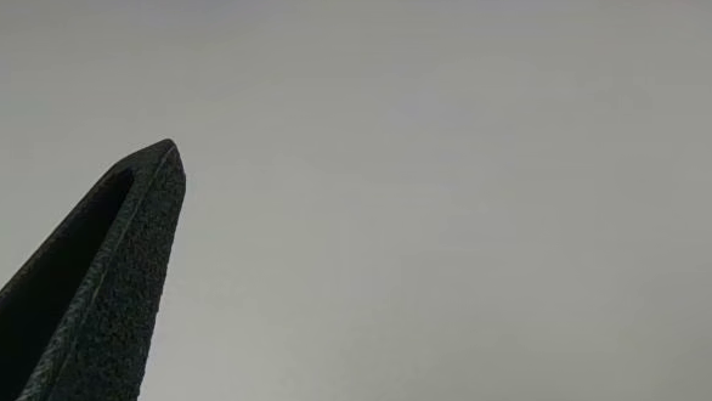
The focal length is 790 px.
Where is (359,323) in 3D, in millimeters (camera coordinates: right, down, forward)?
(2, 42, 272)

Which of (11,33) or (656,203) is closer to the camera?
(656,203)

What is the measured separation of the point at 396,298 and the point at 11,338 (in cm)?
19.9

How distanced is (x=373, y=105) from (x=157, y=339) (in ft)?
0.489

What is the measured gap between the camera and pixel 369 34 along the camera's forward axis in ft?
1.358

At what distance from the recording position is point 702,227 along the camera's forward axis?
11.35 inches

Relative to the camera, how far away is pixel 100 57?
0.419 metres

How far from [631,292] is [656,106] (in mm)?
115

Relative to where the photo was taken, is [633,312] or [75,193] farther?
[75,193]

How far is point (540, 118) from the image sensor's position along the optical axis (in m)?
0.347

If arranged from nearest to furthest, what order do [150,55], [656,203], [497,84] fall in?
[656,203] → [497,84] → [150,55]

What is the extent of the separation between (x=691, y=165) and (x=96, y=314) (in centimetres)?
28.2

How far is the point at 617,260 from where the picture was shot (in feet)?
0.923

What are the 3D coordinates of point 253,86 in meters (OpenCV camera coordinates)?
(-0.048, -0.055, 0.385)

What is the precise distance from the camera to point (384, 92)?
1.221 ft

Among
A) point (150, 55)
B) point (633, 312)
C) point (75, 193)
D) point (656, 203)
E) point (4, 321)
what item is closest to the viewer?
point (4, 321)

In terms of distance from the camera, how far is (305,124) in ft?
1.178

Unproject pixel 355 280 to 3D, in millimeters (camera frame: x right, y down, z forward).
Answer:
(1, 29, 287)

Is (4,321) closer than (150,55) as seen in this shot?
Yes

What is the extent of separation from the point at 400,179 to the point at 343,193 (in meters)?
0.024

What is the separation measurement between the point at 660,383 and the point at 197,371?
0.150 m

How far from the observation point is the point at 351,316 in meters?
0.275

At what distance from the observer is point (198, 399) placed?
257 mm
